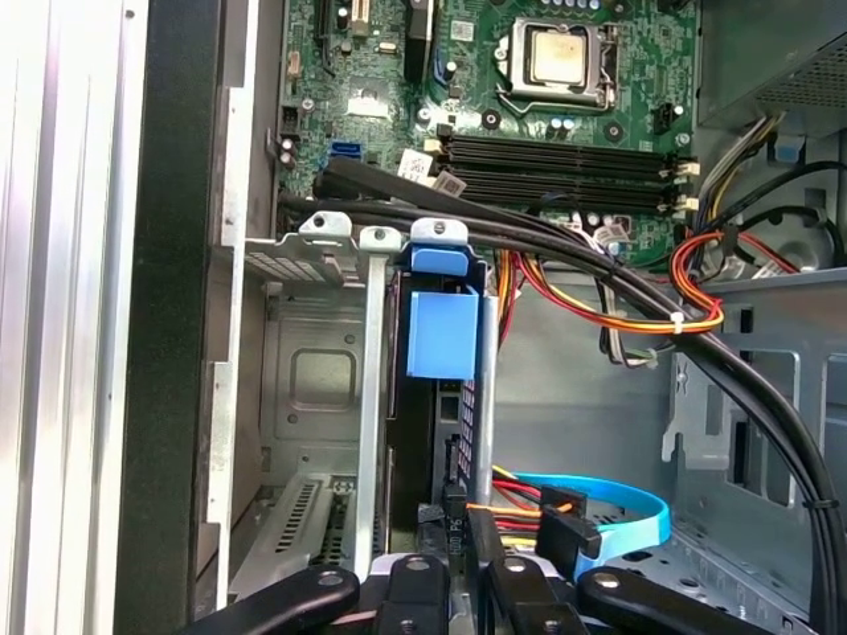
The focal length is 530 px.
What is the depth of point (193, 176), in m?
0.14
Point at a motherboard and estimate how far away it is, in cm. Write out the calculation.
Pixel: (557, 102)
Edges: (279, 132), (691, 132)
Size in the image = 691 - 279 = 412 px
Physical size ≈ 24.4 cm
Depth = focal length * physical size / size in the image = 530 * 24.4 / 412 = 31.4 cm
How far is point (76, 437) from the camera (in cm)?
29.8
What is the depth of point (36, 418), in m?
0.29
